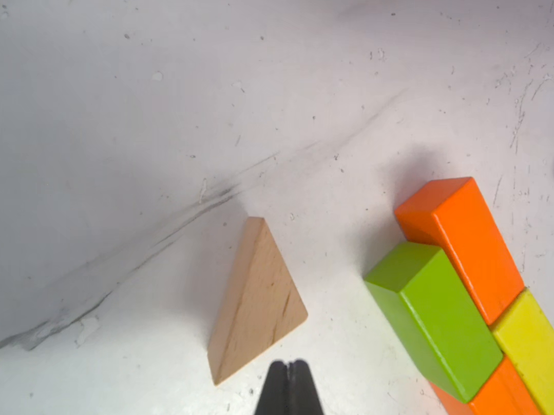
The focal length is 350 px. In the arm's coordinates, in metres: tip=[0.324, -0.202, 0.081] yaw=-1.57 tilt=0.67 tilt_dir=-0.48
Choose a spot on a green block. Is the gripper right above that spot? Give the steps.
Green block: pixel (436, 313)
Spot straight below the gripper: (261, 343)
Gap right in the picture ≈ 0.078 m
Gap up in the picture ≈ 0.004 m
Picture right, in the arm's axes = (cos(yaw), sin(yaw)) = (cos(-1.57), sin(-1.57)) = (0.001, -1.000)
Picture up, in the arm's axes = (-sin(yaw), cos(yaw)) = (1.000, 0.001)
Move = gap right * picture right + gap up * picture up = 0.078 * (0.001, -1.000) + 0.004 * (1.000, 0.001) = (0.004, -0.078) m
Target = tip + move = (0.324, -0.202) + (0.004, -0.078) = (0.328, -0.280) m
Length of the move = sqrt(0.004^2 + (-0.078)^2) = 0.078 m
Lined up (within 0.02 m)? 0.078 >= 0.02, so no
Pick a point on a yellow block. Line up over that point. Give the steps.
Yellow block: pixel (538, 351)
Spot straight below the gripper: (261, 343)
Gap right in the picture ≈ 0.141 m
Gap up in the picture ≈ -0.018 m
Picture right, in the arm's axes = (cos(yaw), sin(yaw)) = (cos(-1.57), sin(-1.57)) = (0.001, -1.000)
Picture up, in the arm's axes = (-sin(yaw), cos(yaw)) = (1.000, 0.001)
Move = gap right * picture right + gap up * picture up = 0.141 * (0.001, -1.000) + (-0.018) * (1.000, 0.001) = (-0.018, -0.141) m
Target = tip + move = (0.324, -0.202) + (-0.018, -0.141) = (0.306, -0.343) m
Length of the move = sqrt((-0.018)^2 + (-0.141)^2) = 0.142 m
Lined up to begin with (within 0.02 m)? 0.142 >= 0.02, so no
